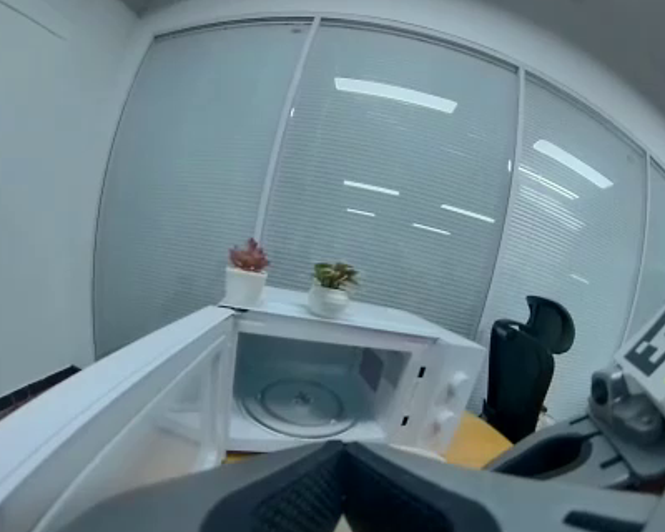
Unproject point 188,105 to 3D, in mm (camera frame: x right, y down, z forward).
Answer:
(-767, -893, 1198)

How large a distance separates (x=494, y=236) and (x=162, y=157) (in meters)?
1.719

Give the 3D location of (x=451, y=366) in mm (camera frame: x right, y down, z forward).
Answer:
(206, 168, 380)

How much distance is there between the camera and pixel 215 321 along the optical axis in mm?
241

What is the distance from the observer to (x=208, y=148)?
1.181 metres

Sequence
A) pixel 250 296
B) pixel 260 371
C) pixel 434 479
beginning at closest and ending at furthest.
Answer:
pixel 434 479
pixel 250 296
pixel 260 371

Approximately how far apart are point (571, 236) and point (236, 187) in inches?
66.83

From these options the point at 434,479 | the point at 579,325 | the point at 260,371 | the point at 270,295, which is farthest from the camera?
the point at 579,325

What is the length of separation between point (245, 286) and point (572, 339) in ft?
3.052

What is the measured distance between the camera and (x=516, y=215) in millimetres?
1047

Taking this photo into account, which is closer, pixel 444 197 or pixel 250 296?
pixel 250 296

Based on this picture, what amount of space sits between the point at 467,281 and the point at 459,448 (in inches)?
31.16

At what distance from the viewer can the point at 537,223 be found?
1.038m

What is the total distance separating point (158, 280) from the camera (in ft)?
3.884

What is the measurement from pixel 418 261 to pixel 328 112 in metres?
0.817

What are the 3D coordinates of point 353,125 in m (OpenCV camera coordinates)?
(0.090, -0.659, 1.133)

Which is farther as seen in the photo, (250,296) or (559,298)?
(559,298)

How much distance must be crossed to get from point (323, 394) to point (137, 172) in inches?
60.10

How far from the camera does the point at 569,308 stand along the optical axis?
101.0 cm

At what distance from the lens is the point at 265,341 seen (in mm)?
594

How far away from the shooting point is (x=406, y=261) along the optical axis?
3.592 ft

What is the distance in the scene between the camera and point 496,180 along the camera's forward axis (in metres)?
1.066

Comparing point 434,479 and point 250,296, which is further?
point 250,296
